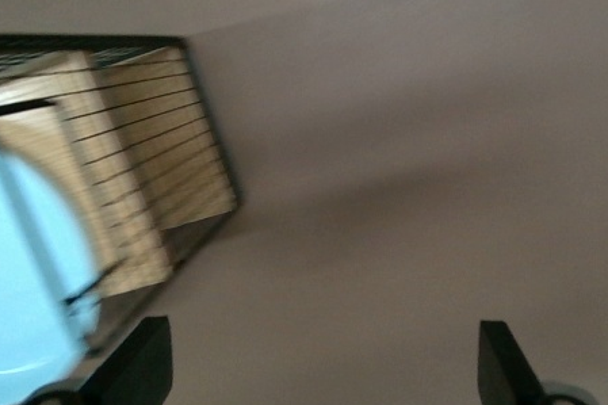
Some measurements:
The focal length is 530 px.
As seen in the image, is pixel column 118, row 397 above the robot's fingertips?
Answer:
no
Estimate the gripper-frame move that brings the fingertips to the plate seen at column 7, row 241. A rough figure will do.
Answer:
left by 21 cm, down by 2 cm and forward by 16 cm
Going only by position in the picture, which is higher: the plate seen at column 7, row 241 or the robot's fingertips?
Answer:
the plate seen at column 7, row 241
